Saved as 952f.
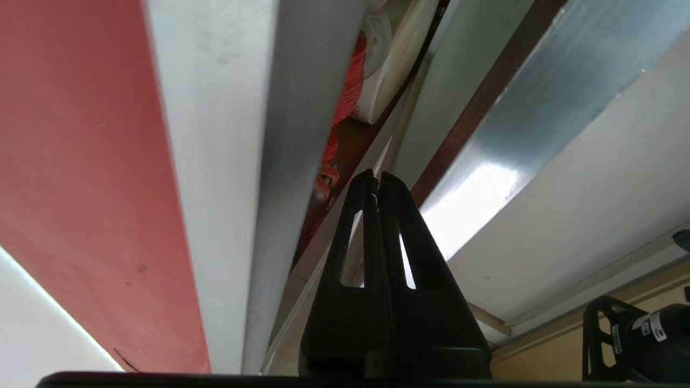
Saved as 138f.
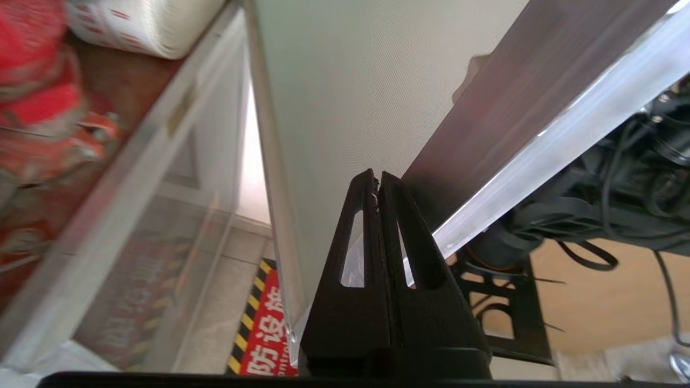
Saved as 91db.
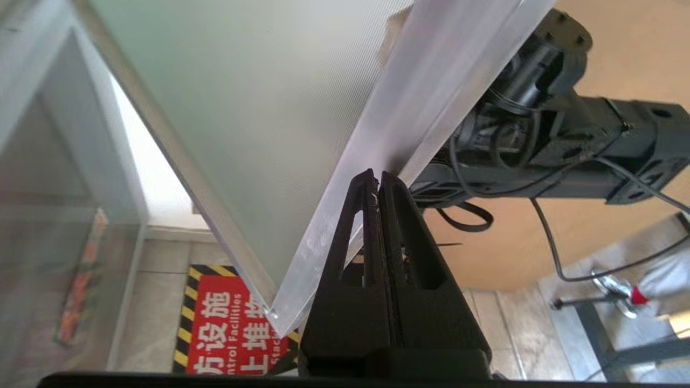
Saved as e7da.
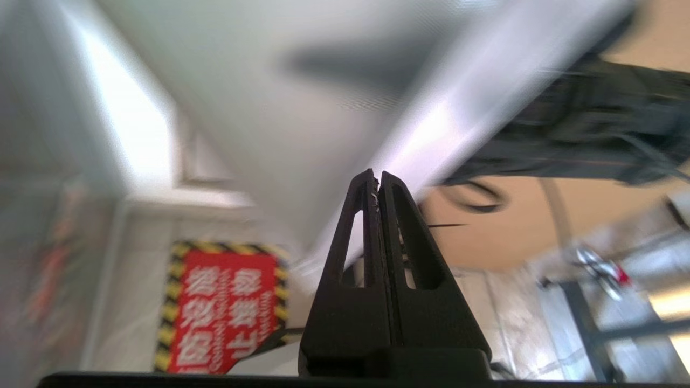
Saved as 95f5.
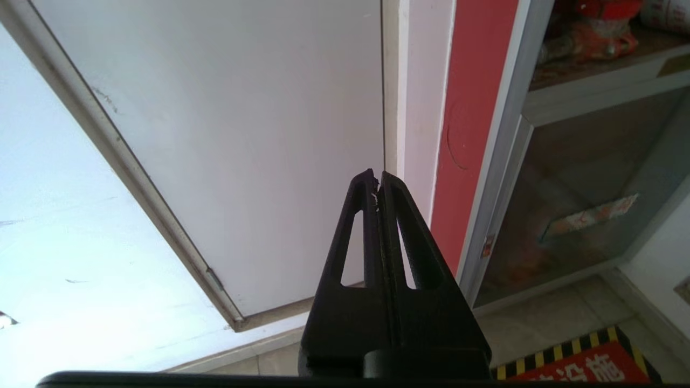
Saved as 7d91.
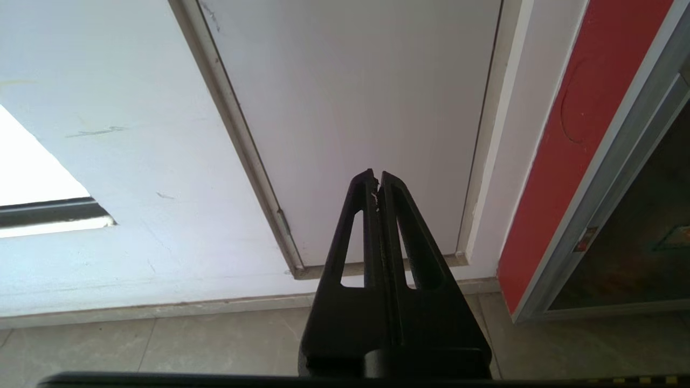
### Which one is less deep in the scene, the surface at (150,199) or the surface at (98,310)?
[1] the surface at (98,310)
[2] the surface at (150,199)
2

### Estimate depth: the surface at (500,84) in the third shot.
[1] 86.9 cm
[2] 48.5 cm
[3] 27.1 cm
3

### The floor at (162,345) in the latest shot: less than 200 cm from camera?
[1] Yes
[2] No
1

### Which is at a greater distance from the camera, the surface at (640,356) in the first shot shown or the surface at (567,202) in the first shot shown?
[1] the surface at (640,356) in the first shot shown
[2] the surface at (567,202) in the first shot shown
2

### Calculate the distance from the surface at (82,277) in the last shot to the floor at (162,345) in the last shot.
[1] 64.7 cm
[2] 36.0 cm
2

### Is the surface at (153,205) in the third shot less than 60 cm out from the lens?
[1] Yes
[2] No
2

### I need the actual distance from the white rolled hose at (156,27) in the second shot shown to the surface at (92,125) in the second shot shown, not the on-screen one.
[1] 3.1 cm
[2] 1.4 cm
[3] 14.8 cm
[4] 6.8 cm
3

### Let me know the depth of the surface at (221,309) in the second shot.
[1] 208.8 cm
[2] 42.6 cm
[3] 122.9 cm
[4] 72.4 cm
3

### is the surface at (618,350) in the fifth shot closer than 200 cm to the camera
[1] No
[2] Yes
2

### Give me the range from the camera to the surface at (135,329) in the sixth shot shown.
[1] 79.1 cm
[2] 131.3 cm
2

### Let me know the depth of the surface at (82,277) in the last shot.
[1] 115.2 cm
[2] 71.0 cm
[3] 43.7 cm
1

